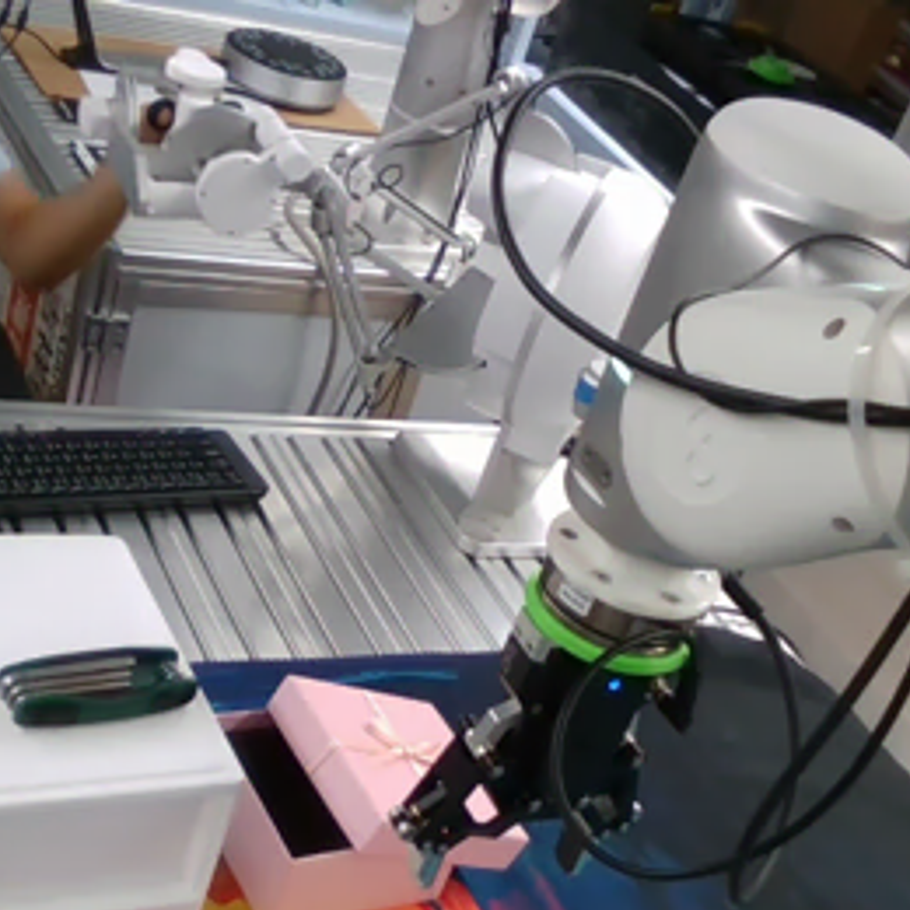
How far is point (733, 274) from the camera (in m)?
0.653
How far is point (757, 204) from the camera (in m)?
0.641
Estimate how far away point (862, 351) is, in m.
0.504
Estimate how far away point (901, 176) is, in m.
0.633
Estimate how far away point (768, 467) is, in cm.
53.1
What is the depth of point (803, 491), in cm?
52.5
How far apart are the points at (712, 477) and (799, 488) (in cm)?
3.4
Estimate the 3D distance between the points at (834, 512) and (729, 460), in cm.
4.1
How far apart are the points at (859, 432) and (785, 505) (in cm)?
3.8
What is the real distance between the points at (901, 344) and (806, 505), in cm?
6.1
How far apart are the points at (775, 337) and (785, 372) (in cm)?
1.3
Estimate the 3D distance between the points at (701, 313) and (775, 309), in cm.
2.7
